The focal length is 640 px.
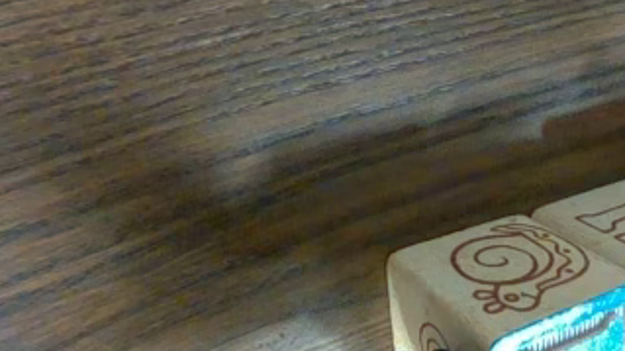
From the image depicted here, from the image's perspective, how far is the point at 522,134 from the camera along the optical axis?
0.372 ft

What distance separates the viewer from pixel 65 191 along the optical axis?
0.090m

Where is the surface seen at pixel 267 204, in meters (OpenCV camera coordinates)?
(-0.006, 0.004, 0.100)

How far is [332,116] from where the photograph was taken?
3.92 inches

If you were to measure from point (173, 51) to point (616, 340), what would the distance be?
0.253ft

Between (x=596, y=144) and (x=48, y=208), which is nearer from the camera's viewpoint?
(x=48, y=208)

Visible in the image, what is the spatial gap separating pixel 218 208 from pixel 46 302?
25 mm

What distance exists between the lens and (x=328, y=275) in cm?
10.7

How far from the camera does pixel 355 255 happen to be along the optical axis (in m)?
0.108

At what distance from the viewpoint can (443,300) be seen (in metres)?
0.095

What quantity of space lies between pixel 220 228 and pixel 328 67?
2.9cm

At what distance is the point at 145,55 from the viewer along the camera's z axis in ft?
0.290

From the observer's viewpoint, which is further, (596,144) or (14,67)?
(596,144)

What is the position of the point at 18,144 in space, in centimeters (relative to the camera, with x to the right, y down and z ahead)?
(-3.6, -0.4, 8.7)

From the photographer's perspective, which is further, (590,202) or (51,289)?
(590,202)

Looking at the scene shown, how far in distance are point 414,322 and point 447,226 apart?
0.061 feet

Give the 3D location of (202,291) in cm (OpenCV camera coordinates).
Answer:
(-1.6, 1.7, 10.1)

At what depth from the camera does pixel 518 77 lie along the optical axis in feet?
0.359

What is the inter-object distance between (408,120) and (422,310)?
3.1cm

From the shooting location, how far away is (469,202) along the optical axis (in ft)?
0.373

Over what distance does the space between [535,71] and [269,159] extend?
5.1 centimetres
